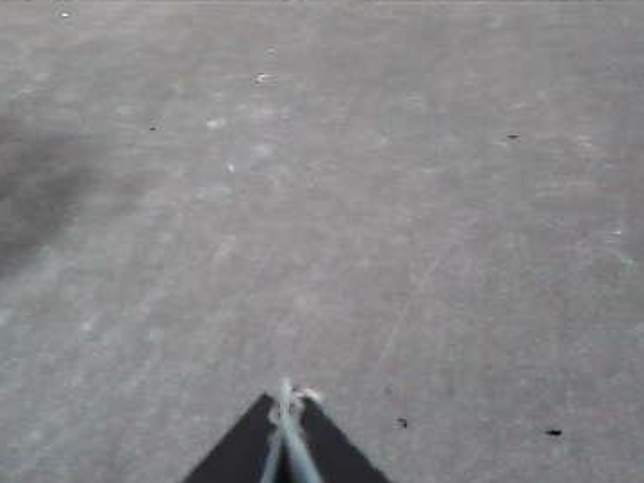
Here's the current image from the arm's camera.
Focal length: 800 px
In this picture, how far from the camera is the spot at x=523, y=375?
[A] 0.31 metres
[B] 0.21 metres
[A]
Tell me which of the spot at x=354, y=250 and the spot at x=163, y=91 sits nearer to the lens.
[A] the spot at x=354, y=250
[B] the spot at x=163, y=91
[A]
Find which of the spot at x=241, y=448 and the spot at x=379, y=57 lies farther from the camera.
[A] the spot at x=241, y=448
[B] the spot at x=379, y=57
[B]
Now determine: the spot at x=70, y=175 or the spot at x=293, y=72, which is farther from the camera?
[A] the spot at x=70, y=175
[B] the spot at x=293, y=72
[B]
